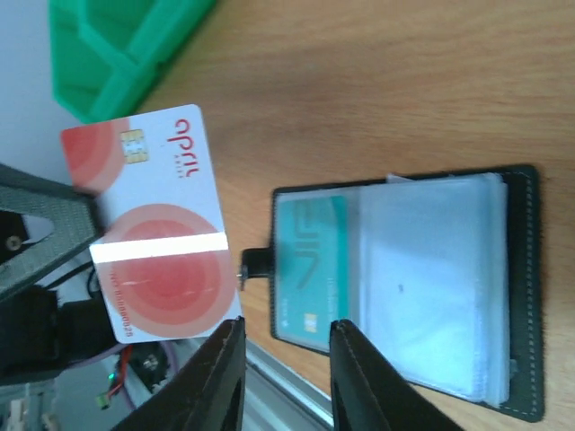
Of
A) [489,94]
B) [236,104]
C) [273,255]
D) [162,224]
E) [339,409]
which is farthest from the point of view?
[236,104]

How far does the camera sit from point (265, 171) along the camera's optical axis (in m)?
0.261

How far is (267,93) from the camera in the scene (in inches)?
10.34

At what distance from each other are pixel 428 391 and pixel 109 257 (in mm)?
158

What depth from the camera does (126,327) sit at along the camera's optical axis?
0.465 ft

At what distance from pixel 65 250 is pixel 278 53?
19.9cm

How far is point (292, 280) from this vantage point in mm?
224

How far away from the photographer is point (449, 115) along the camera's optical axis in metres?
0.169

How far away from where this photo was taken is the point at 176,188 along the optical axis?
0.123 metres

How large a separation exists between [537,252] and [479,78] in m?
0.081

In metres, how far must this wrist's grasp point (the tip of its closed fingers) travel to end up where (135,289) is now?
0.071

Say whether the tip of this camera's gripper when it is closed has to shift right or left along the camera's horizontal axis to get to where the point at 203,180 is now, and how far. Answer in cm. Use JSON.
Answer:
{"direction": "left", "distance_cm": 2.9}

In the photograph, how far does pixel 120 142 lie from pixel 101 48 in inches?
11.09

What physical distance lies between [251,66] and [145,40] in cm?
11.9

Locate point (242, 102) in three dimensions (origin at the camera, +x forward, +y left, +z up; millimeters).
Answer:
(284, 34, 89)

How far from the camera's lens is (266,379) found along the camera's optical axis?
0.273 m

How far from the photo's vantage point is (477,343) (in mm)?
147

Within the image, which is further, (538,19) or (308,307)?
(308,307)

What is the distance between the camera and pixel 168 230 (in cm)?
12.7

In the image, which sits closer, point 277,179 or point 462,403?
point 462,403

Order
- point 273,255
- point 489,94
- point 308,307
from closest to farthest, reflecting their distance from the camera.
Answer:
point 489,94
point 308,307
point 273,255

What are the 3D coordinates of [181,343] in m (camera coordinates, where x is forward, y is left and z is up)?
(0.336, 0.098, -0.125)

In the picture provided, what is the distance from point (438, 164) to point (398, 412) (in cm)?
14.4

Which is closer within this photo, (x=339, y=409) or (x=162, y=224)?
(x=339, y=409)

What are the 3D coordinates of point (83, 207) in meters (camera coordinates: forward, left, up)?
(0.122, 0.070, 0.002)

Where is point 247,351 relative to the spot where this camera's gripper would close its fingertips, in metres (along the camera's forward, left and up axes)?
(0.202, 0.032, -0.083)

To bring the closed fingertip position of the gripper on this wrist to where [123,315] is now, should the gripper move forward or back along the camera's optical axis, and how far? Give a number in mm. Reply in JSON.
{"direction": "forward", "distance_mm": 45}
